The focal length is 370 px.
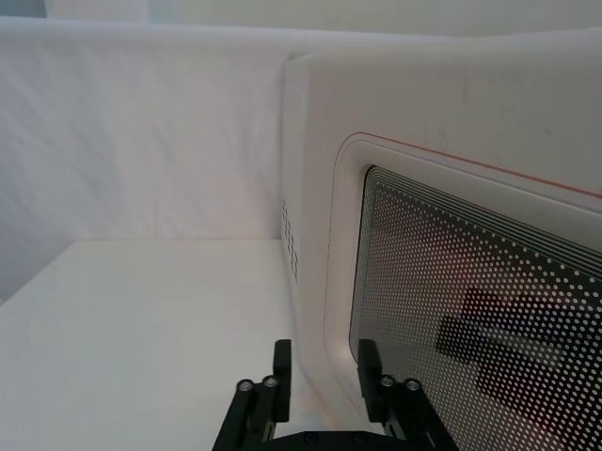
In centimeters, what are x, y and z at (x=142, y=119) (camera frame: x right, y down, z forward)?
(-21.7, -14.2, 49.7)

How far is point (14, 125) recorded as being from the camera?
1.584ft

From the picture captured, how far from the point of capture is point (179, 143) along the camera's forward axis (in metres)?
0.51

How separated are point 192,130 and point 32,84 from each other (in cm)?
20.1

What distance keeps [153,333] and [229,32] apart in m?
0.37

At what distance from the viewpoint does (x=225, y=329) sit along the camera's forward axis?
38.3 cm

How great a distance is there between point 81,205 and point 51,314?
0.20m

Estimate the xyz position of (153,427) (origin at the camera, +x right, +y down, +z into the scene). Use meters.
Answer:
(-0.113, 0.152, 0.277)

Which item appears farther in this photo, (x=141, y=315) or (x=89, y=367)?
(x=141, y=315)

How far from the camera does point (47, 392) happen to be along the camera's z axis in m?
0.30

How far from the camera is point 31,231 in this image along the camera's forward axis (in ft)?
1.77

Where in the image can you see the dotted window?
(450, 254)

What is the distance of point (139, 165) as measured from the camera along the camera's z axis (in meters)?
0.52

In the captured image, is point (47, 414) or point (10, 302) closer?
point (47, 414)

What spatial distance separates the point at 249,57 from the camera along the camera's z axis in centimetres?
47.6

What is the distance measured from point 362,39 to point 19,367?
520 mm

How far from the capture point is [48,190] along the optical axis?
52.0 cm

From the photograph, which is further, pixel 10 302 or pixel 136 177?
pixel 136 177
